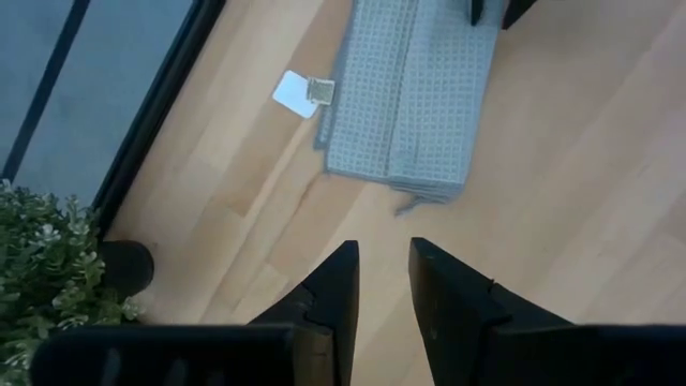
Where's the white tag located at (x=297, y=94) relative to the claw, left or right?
Should be left.
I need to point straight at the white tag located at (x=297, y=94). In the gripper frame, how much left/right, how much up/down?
The gripper should go 6.2 cm to the left and 3.2 cm up.
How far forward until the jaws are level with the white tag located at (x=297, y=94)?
About 28.3 cm along the axis.
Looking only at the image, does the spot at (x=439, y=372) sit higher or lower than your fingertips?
In the image, the spot at (x=439, y=372) appears lower than the fingertips.
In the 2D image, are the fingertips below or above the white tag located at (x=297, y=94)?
In the 2D image, the fingertips are below the white tag located at (x=297, y=94).
